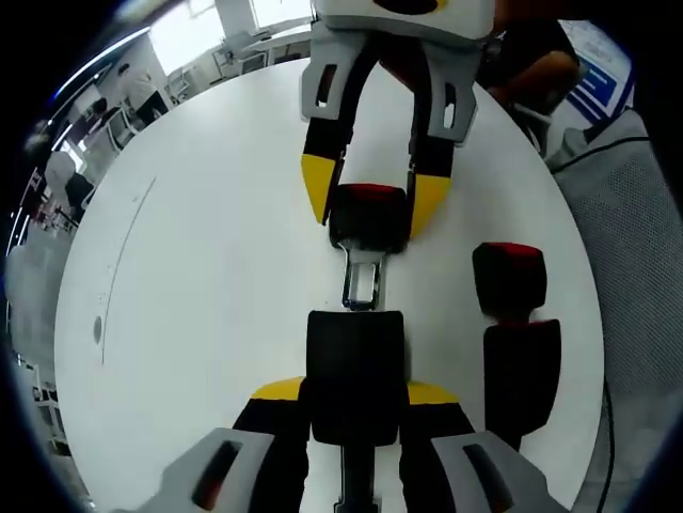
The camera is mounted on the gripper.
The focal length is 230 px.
* **far object point column 356, row 123 vs point column 485, row 217:** Point column 356, row 123.
* **point column 229, row 336 → point column 406, row 129 length:** 25.9 cm.
* **measured distance point column 415, row 229 to point column 464, row 366:** 9.6 cm.
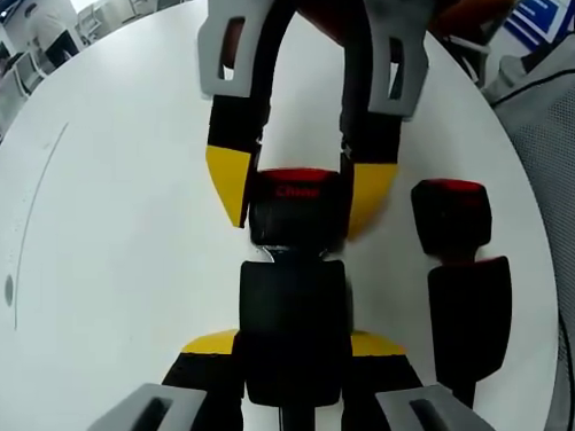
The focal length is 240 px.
* **far object point column 165, row 67 vs point column 185, row 307:** Point column 165, row 67.
* **point column 274, row 96 → point column 155, row 79 length:** 16.0 cm.
* **measured distance point column 185, row 307 to point column 165, row 67:** 27.8 cm.
